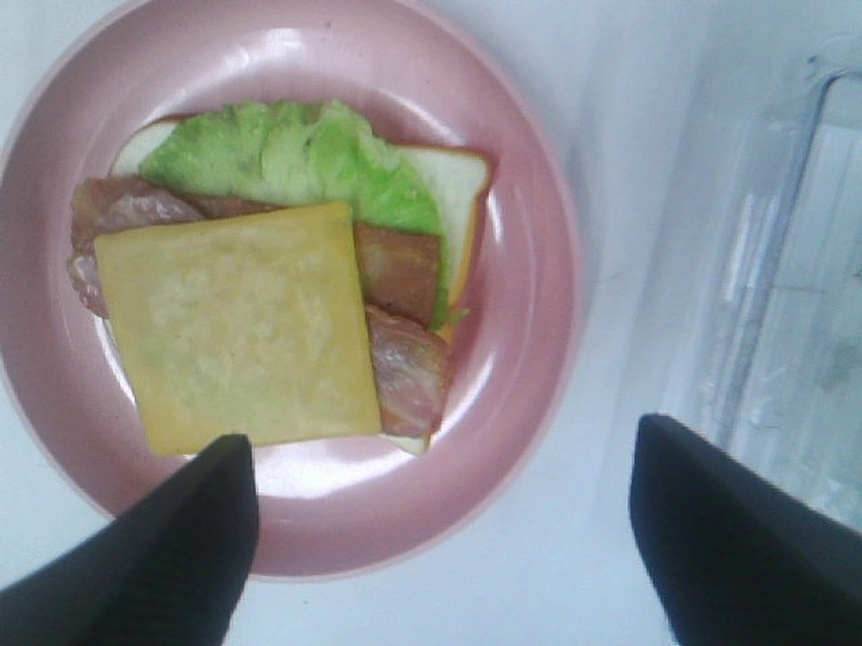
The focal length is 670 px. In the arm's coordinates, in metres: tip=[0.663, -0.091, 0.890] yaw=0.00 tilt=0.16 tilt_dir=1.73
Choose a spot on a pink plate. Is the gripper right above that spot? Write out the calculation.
Pink plate: pixel (348, 505)
Going straight down, the gripper lands at: (446, 348)
Error right in the image ≈ -0.036 m
Error up in the image ≈ -0.071 m
Image right, in the arm's axes = (cos(yaw), sin(yaw)) = (cos(0.00), sin(0.00)) = (1.000, 0.000)
Image up, in the arm's axes = (-sin(yaw), cos(yaw)) = (0.000, 1.000)
Move = error right × image right + error up × image up = -0.036 × (1.000, 0.000) + (-0.071) × (0.000, 1.000) = (-0.036, -0.071) m
New position = tip + move = (0.663, -0.091) + (-0.036, -0.071) = (0.627, -0.162) m
Distance to move = √((-0.036)² + (-0.071)²) = 0.080 m
Lined up (within 0.02 m)? 0.080 ≥ 0.02, so no
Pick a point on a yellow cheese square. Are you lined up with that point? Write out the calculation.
Yellow cheese square: pixel (237, 315)
Going straight down, the gripper lands at: (446, 348)
Error right in the image ≈ -0.070 m
Error up in the image ≈ 0.009 m
Image right, in the arm's axes = (cos(yaw), sin(yaw)) = (cos(0.00), sin(0.00)) = (1.000, 0.000)
Image up, in the arm's axes = (-sin(yaw), cos(yaw)) = (0.000, 1.000)
Move = error right × image right + error up × image up = -0.070 × (1.000, 0.000) + 0.009 × (0.000, 1.000) = (-0.070, 0.009) m
New position = tip + move = (0.663, -0.091) + (-0.070, 0.009) = (0.593, -0.082) m
Distance to move = √((-0.070)² + 0.009²) = 0.071 m
Lined up (within 0.02 m)? 0.071 ≥ 0.02, so no
